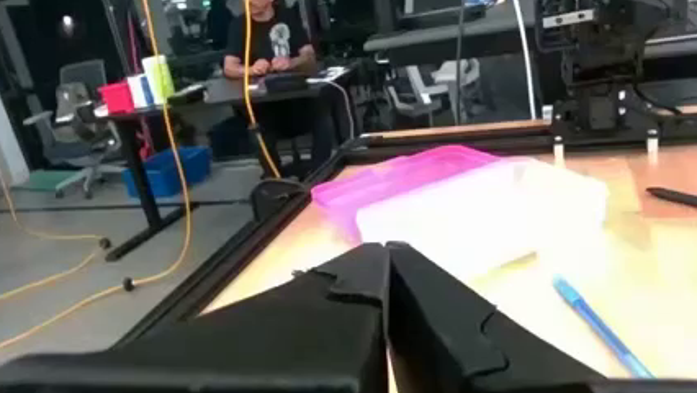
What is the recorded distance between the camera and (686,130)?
0.662 metres

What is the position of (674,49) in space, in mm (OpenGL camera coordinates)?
(536, 242, -887)

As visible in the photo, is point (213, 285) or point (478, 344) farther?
point (213, 285)

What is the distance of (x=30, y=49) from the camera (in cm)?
398.3

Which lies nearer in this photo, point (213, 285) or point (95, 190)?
point (213, 285)

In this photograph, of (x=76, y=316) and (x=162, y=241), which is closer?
(x=76, y=316)

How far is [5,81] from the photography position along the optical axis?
162.07 inches

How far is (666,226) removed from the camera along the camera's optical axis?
1.619 feet

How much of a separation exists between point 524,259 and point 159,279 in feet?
7.129

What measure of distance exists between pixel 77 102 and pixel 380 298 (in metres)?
3.989

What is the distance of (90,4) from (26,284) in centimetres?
218.2

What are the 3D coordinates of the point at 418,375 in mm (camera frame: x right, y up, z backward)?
(10, -26, -77)

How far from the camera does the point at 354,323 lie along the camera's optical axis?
65 millimetres

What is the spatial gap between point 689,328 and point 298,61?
2189 mm

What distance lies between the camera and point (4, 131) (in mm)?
4154

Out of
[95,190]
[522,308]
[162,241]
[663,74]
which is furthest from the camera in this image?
[95,190]

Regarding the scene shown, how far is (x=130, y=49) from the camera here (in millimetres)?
3606

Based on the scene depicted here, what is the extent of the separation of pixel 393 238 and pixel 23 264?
115.65 inches

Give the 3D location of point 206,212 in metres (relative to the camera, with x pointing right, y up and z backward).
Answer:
(-0.836, -0.091, -3.087)

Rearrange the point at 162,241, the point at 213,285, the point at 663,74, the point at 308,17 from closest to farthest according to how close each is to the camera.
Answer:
the point at 213,285 → the point at 663,74 → the point at 162,241 → the point at 308,17

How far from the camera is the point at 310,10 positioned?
327.6 cm

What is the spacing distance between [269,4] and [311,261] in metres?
2.453

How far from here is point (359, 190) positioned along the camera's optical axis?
0.656 metres
